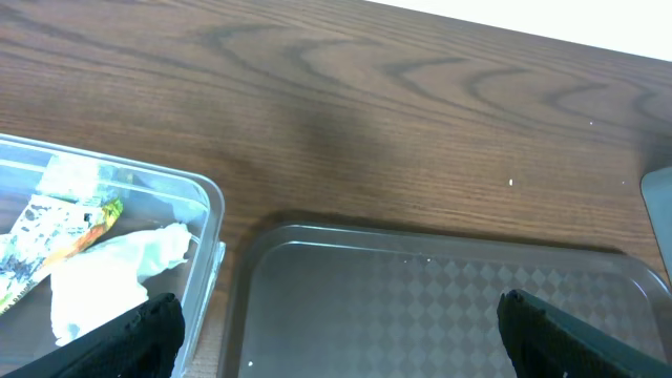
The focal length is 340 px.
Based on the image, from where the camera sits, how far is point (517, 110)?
39.5 centimetres

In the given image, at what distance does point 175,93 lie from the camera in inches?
12.60

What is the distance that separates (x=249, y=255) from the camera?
0.271m

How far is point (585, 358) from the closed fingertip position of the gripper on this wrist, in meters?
0.057

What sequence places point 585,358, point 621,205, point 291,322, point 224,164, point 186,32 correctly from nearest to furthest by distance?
1. point 585,358
2. point 291,322
3. point 224,164
4. point 186,32
5. point 621,205

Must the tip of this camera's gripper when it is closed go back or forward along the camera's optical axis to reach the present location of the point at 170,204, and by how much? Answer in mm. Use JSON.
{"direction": "forward", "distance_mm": 138}

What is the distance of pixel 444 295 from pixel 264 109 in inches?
9.41

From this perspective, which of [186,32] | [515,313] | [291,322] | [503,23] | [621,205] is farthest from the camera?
[503,23]

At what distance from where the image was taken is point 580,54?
0.455 meters

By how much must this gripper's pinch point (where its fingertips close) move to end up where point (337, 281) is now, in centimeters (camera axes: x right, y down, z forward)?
(0.0, 4.3, 18.6)

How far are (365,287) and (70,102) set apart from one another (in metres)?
0.304

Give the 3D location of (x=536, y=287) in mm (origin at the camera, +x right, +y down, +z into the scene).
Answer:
(184, 91, 315)

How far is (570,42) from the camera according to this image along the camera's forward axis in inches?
18.09

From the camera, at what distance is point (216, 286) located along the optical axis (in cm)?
26.3

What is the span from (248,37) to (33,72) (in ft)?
0.641

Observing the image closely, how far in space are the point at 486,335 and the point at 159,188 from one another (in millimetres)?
280

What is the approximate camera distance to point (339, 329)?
0.879 ft

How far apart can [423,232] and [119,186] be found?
9.60 inches

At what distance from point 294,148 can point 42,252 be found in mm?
200

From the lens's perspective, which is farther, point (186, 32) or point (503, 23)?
point (503, 23)

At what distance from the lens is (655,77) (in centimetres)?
46.8

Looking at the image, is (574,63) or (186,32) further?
(574,63)

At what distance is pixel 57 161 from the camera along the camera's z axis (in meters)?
0.193

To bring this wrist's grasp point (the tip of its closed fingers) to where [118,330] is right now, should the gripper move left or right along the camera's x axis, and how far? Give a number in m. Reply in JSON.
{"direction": "left", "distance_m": 0.047}

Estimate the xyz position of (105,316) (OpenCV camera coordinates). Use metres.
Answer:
(-0.156, 0.085, 0.226)

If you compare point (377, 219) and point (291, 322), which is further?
point (377, 219)

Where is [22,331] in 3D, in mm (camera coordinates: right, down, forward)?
(-213, 96, 228)
